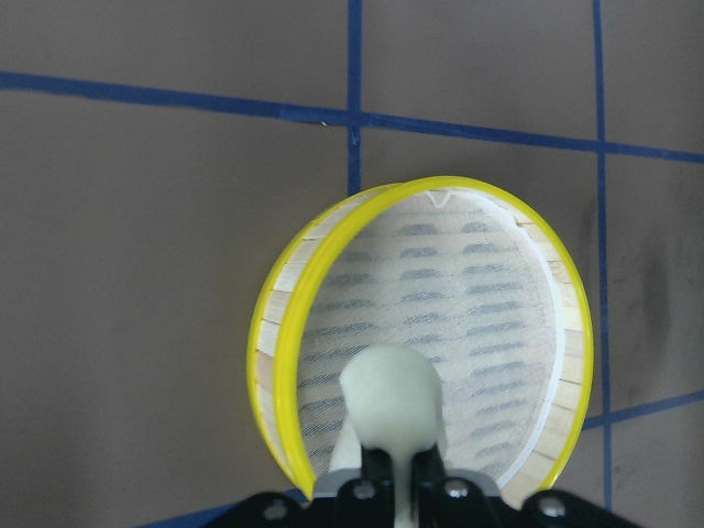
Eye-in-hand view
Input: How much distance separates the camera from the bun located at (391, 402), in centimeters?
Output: 15.2 centimetres
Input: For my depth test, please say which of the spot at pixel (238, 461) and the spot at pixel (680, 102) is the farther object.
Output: the spot at pixel (680, 102)
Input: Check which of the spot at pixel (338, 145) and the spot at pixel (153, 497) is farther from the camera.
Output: the spot at pixel (338, 145)
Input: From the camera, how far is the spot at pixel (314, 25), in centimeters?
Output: 32.3 centimetres
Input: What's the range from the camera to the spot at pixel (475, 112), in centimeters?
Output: 38.1 centimetres
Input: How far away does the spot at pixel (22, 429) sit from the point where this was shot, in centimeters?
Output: 25.1 centimetres
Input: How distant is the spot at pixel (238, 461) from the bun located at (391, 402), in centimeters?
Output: 18.4 centimetres
